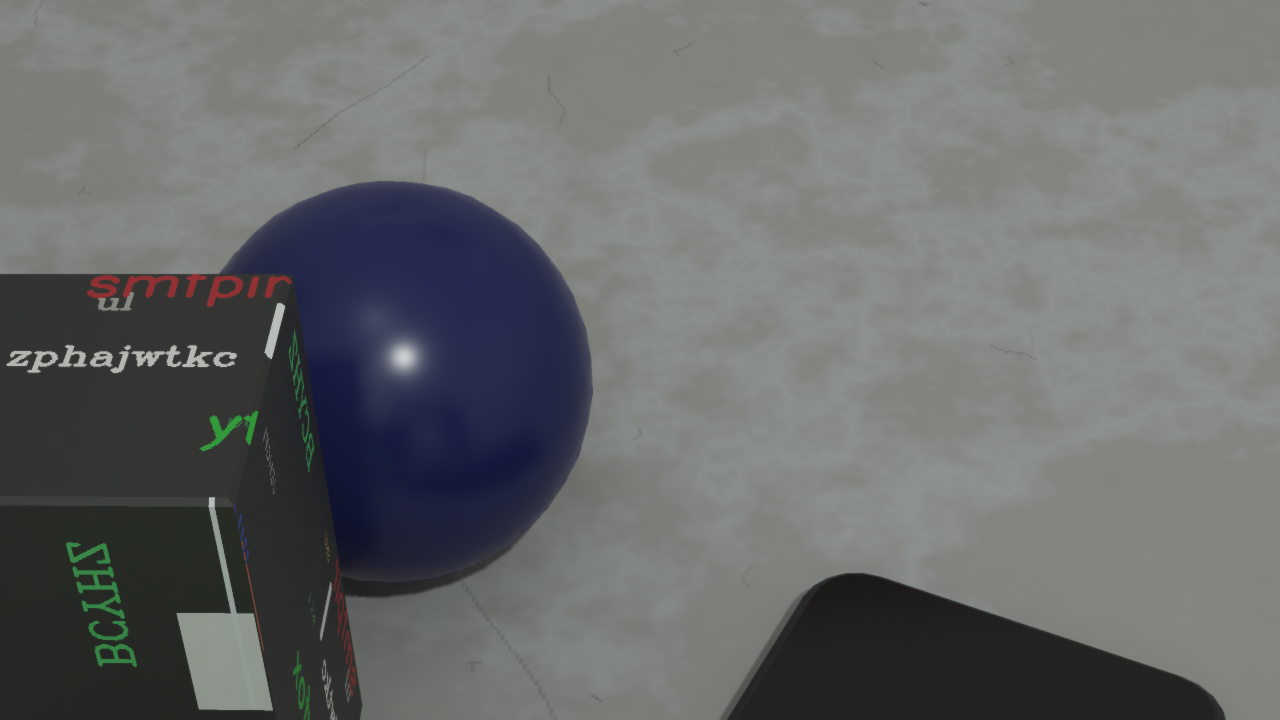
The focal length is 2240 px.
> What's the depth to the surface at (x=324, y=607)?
around 32.8 centimetres
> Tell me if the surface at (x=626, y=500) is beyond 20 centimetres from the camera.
yes
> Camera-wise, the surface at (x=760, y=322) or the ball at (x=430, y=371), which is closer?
the ball at (x=430, y=371)
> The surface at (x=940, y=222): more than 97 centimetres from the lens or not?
no
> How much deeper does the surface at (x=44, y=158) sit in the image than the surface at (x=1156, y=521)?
around 9.5 centimetres
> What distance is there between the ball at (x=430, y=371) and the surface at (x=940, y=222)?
around 15.3 centimetres
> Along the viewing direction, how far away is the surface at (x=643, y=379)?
around 42.2 centimetres
